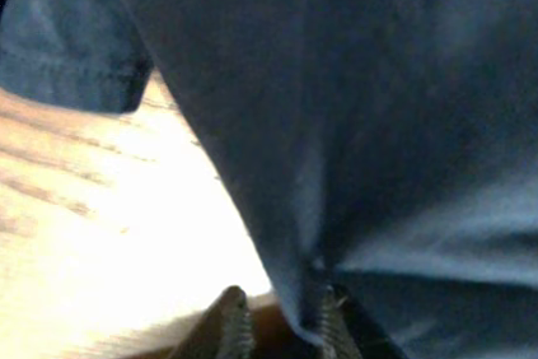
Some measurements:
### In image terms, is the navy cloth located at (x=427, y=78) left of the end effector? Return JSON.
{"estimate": false}

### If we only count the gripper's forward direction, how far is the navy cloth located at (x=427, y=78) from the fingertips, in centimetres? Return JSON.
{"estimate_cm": 6.7}

